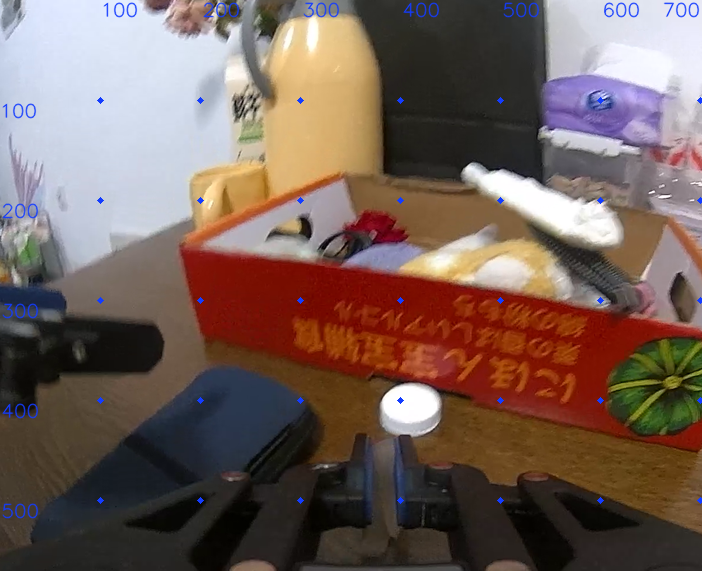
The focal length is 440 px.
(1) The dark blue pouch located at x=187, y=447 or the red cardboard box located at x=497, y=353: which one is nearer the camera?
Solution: The dark blue pouch.
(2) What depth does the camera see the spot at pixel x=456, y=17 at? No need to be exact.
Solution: Roughly 45 centimeters.
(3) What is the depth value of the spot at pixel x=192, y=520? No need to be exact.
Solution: Roughly 7 centimeters.
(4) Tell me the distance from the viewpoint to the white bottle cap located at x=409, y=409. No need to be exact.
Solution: Roughly 20 centimeters.
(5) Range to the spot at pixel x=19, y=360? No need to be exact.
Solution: Roughly 9 centimeters.
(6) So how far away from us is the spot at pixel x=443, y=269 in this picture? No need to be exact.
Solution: Roughly 22 centimeters.
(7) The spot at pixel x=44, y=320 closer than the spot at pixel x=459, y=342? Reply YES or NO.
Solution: YES.
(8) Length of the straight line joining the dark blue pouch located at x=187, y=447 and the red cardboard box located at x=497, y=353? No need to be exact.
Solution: Roughly 15 centimeters.
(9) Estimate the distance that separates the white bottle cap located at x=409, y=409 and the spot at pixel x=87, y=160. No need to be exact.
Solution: Roughly 142 centimeters.
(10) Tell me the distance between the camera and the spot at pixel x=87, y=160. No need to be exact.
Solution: Roughly 119 centimeters.
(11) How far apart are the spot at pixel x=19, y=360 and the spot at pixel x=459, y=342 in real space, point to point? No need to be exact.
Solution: Roughly 18 centimeters.
